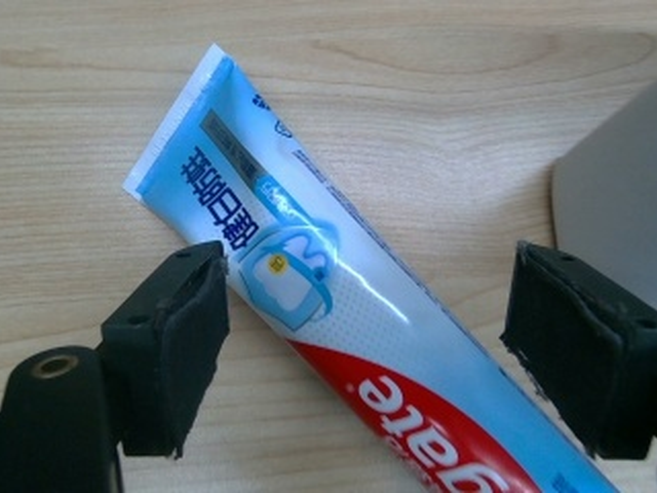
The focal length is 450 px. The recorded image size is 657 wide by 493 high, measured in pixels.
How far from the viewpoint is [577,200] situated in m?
0.140

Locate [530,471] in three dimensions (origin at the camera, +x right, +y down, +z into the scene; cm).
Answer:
(5.1, 5.6, 11.1)

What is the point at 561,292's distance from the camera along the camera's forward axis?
0.080 metres

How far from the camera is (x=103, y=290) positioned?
14.9 centimetres

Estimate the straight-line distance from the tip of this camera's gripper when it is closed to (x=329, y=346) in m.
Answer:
0.022

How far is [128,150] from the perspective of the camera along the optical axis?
0.524 ft

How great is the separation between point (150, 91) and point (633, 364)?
0.167 m

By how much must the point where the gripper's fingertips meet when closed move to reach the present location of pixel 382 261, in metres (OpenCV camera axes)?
(0.006, -0.003, 0.010)

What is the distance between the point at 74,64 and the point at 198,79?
5.0cm

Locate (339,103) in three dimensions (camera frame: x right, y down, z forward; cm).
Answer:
(0.4, -5.4, 16.8)

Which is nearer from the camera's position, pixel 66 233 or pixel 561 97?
pixel 66 233

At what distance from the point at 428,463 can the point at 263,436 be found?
0.054 metres

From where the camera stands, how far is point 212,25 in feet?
0.564

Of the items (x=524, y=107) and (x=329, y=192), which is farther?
(x=524, y=107)

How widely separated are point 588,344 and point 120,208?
0.145 m

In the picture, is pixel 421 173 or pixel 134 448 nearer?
pixel 134 448

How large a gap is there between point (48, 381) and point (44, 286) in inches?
4.05

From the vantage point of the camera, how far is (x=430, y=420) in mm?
114

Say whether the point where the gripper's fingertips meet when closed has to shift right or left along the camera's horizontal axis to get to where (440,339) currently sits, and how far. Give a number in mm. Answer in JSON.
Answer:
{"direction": "right", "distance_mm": 21}

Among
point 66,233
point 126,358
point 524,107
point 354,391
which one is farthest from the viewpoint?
point 524,107

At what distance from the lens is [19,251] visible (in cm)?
15.0

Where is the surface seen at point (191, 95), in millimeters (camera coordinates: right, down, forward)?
(-47, -52, 153)

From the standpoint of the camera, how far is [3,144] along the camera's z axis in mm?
157

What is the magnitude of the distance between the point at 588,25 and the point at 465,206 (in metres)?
0.097

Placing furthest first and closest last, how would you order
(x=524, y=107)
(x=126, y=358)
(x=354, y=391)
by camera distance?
(x=524, y=107) → (x=354, y=391) → (x=126, y=358)

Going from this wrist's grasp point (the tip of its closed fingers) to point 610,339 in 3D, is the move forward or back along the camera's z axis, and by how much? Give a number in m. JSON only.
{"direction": "back", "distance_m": 0.046}

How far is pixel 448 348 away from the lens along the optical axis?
0.119 m
